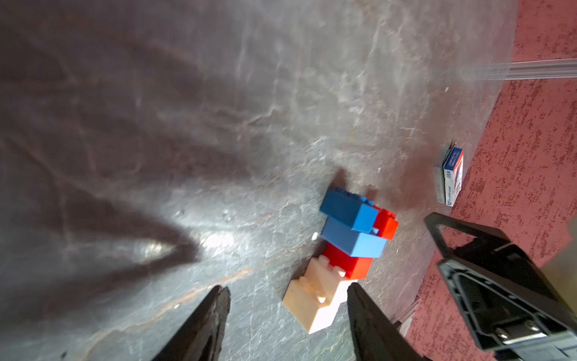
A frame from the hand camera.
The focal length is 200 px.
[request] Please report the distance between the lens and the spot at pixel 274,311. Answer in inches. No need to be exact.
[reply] 6
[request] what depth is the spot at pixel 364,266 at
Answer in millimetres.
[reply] 180
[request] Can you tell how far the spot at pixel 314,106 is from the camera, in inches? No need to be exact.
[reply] 5
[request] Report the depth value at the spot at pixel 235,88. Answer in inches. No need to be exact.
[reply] 4
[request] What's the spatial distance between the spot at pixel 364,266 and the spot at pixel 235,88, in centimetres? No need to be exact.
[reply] 17
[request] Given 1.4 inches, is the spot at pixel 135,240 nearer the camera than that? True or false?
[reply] false
